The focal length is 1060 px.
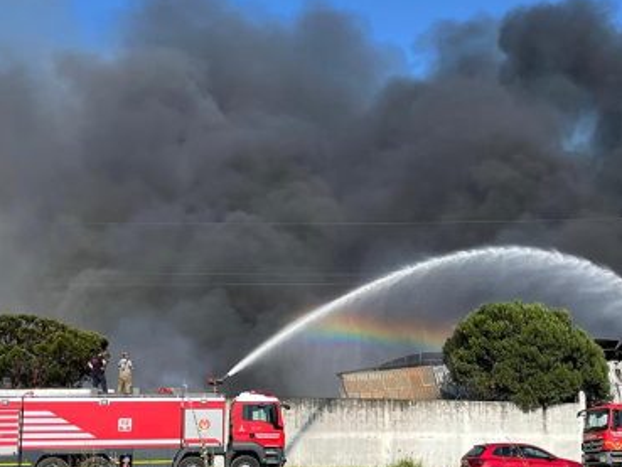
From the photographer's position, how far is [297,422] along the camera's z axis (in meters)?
35.4

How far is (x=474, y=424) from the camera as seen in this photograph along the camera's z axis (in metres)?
37.0

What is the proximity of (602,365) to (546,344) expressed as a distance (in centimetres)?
275

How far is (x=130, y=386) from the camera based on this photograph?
109ft

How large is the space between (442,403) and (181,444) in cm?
1124

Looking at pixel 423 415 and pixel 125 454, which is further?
pixel 423 415

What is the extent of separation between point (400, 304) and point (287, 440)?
2217cm

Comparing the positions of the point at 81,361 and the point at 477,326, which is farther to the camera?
the point at 81,361

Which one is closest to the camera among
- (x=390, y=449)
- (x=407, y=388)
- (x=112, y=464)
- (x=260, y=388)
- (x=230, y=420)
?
(x=112, y=464)

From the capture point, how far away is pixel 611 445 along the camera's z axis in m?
33.2

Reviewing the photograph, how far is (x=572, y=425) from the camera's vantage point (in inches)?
1491

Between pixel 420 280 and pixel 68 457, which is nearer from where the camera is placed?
pixel 68 457

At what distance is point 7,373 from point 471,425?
75.9 feet

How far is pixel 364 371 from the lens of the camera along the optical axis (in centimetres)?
5530

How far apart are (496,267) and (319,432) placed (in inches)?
788

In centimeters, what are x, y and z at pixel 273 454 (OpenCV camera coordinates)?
(-101, 613, 2972)

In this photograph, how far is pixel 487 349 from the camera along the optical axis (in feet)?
128

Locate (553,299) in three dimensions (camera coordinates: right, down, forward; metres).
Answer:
(11.86, 3.22, 51.31)

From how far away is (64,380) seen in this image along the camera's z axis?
5040cm

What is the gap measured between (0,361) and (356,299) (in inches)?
658

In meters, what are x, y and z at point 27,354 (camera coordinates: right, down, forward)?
(-12.99, 5.58, 49.77)

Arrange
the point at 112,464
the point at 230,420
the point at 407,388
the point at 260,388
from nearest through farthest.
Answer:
the point at 112,464
the point at 230,420
the point at 407,388
the point at 260,388

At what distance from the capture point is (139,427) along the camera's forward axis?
29.0m
